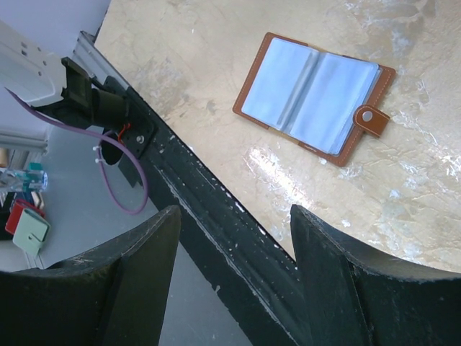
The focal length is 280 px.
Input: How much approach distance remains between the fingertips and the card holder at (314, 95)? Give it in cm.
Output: 17.9 cm
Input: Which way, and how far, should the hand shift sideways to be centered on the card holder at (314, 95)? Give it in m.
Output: 0.085 m right
